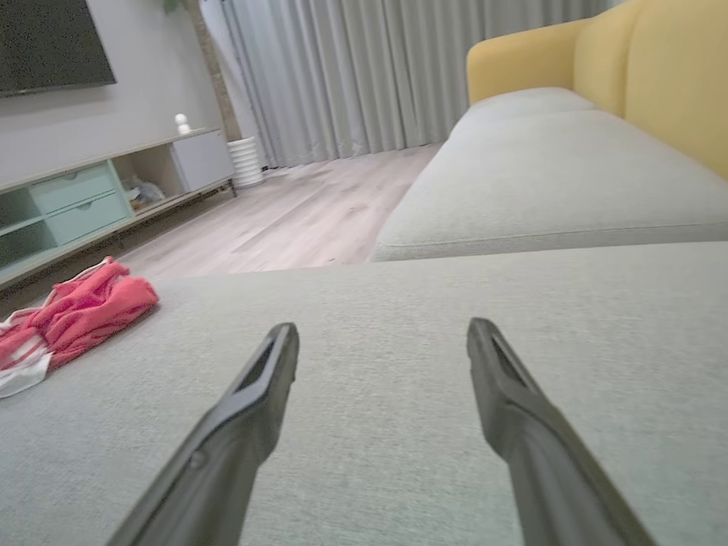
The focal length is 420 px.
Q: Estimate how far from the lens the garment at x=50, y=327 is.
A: 425 millimetres
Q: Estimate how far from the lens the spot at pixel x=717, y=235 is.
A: 511 millimetres
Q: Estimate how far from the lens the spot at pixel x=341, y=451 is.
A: 228 millimetres
